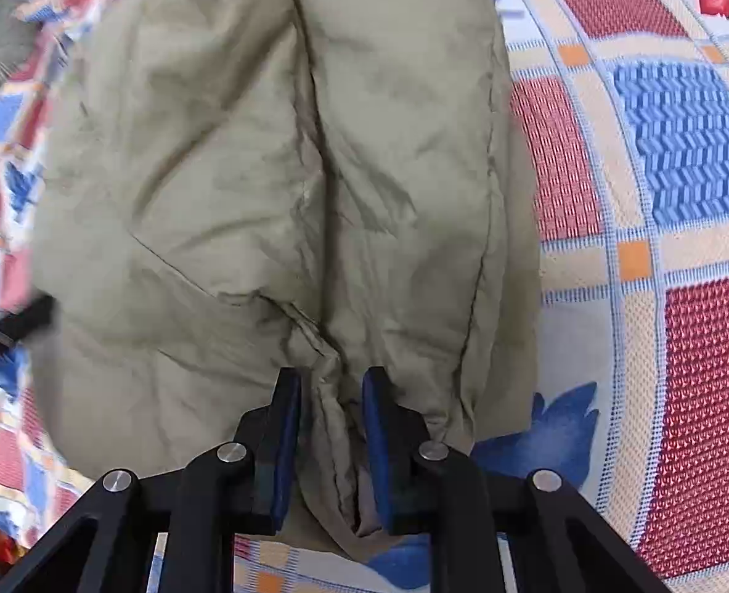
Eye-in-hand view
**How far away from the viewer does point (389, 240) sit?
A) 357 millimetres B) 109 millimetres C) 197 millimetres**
B

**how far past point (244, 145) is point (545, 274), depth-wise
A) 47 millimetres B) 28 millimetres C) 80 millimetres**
A

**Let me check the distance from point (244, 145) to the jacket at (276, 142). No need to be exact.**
11 millimetres.

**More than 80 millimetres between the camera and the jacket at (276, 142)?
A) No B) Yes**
B

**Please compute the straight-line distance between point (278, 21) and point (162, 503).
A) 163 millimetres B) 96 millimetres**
A

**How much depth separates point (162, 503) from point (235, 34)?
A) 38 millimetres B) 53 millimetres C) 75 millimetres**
B

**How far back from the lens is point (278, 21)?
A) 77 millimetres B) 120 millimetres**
B

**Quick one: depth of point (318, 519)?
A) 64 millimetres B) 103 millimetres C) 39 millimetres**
B

